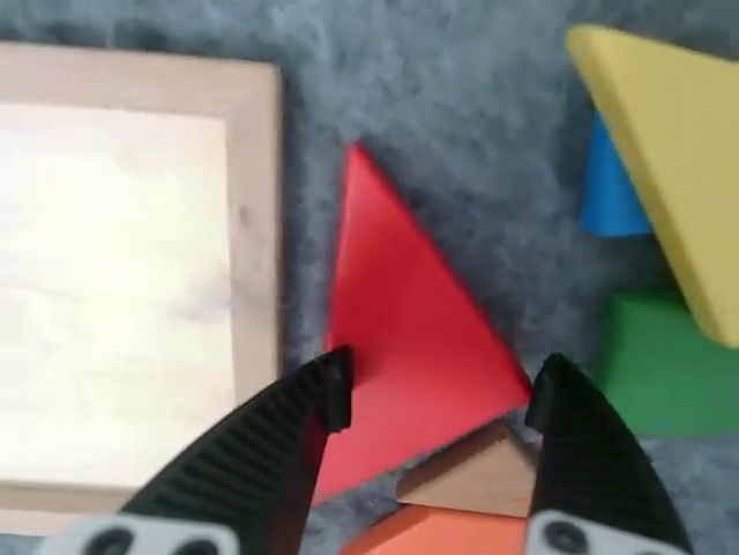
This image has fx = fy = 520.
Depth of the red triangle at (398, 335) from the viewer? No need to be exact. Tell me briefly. The red triangle at (398, 335) appears at a camera distance of 12 centimeters.
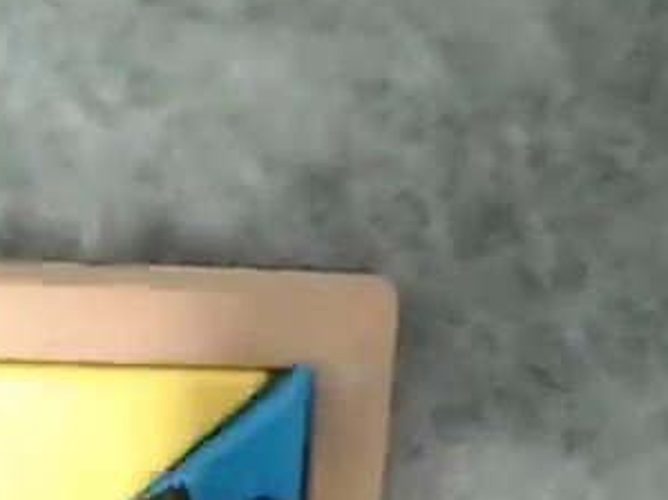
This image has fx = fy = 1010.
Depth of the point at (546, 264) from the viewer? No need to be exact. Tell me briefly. The point at (546, 264) appears at a camera distance of 13 centimeters.
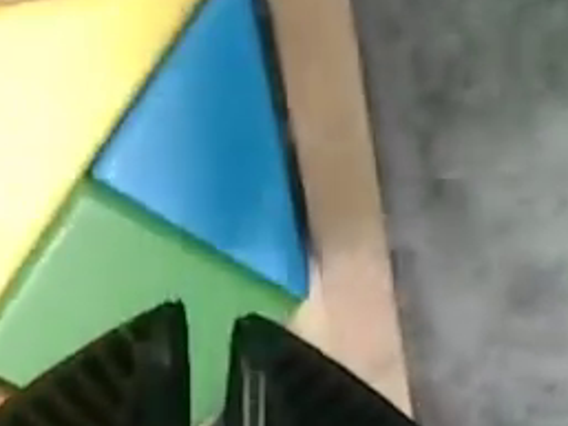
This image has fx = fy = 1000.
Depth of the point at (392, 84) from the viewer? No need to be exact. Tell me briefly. The point at (392, 84) appears at a camera distance of 13 centimeters.
